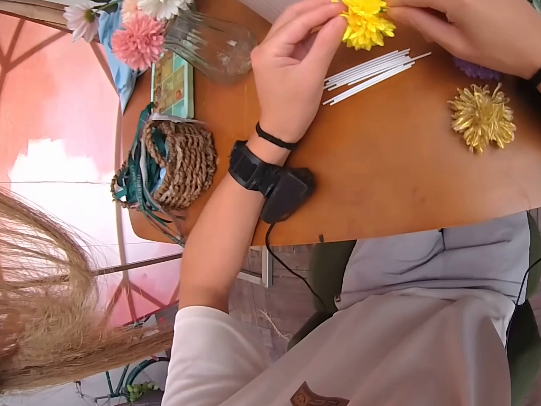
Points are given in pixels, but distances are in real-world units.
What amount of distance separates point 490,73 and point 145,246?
1138 millimetres

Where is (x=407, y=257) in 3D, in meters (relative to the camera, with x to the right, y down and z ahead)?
(0.255, 0.108, 0.431)

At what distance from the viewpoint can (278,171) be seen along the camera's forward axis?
265 mm

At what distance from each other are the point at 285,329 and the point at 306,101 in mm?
1212

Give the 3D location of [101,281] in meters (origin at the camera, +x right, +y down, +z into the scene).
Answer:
(-0.557, 0.268, 0.690)

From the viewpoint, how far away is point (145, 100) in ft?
1.758

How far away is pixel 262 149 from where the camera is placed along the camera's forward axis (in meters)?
0.254

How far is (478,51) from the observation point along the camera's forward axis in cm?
10.8

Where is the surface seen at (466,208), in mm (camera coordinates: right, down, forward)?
(183, 9, 191)

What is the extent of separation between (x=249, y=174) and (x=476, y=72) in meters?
0.244

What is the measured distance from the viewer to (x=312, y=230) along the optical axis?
287 mm

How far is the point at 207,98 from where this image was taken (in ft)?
1.243

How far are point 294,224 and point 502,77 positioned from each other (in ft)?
0.927

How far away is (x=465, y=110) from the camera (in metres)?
0.163

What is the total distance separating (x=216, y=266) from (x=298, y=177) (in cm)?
15.5

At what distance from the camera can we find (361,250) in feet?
1.681

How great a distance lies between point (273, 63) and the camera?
0.189 m

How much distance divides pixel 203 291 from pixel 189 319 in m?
0.048
